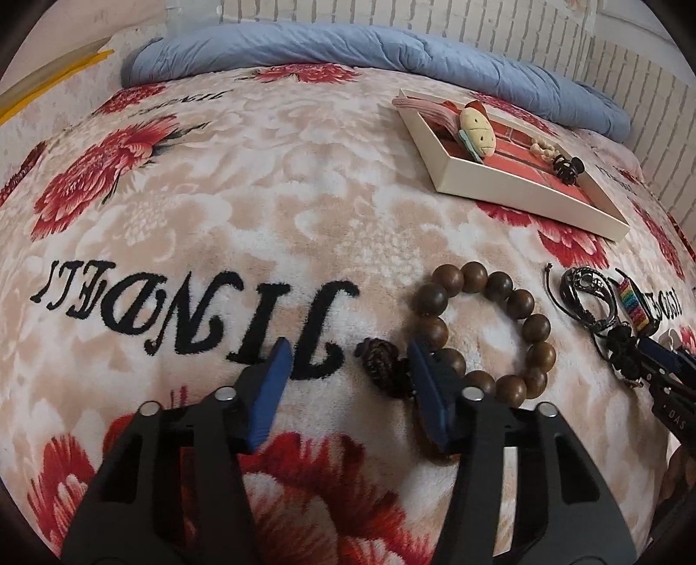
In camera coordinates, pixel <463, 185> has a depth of 20 cm.
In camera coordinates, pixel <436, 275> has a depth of 15 cm.
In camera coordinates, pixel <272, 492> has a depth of 8 cm.
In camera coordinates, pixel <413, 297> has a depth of 15 cm.
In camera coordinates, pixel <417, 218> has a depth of 19 cm.
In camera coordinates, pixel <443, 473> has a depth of 9 cm.
